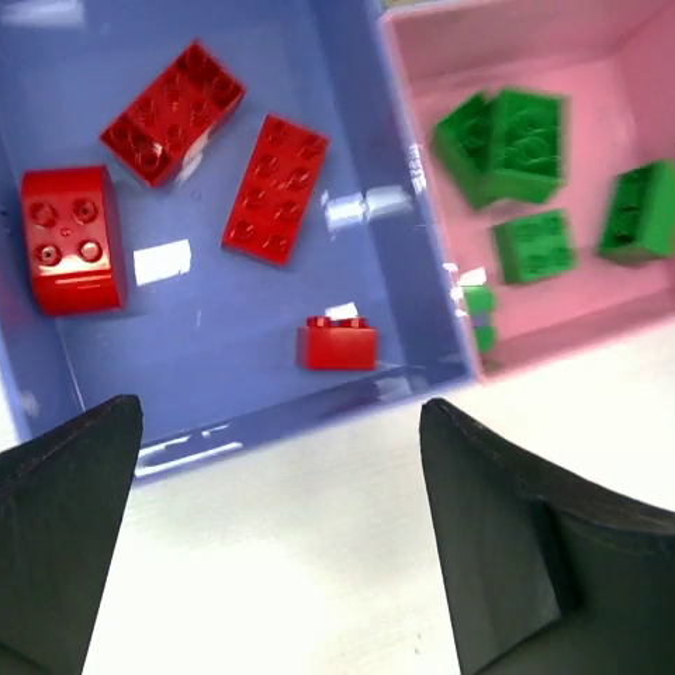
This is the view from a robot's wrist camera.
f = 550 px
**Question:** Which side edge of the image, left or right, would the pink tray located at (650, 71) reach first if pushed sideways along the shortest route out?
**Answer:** right

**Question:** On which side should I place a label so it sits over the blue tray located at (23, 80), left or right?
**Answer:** left

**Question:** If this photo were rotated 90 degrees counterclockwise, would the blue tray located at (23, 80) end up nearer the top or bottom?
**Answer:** bottom

